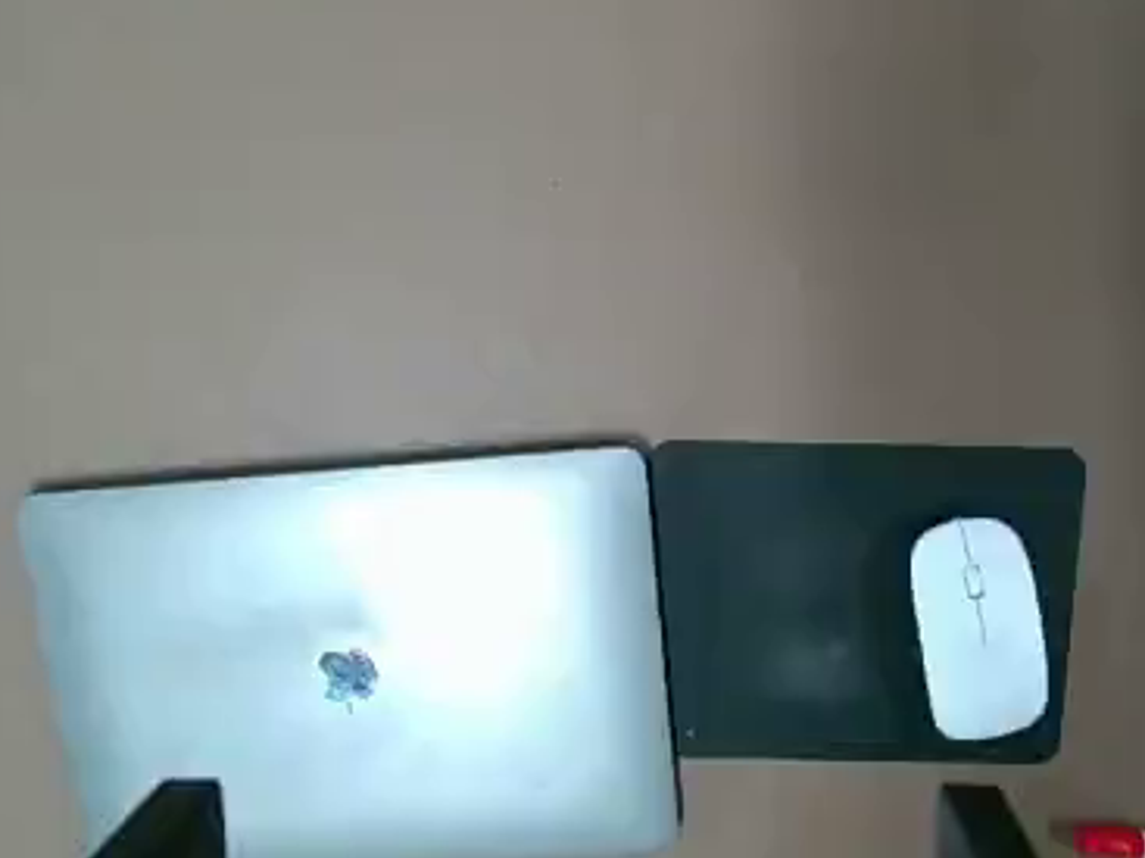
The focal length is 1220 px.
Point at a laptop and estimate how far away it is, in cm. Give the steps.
Position in the image: (404, 653)
Endpoints: (58, 695), (658, 647)
Size in the image = √((658 - 58)² + (695 - 647)²) = 602 px
Physical size ≈ 30.4 cm
Distance = focal length × physical size / size in the image = 1220 × 30.4 / 602 = 61.6 cm
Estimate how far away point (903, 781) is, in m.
0.615
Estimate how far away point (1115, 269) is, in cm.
56.3
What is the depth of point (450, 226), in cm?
56.3
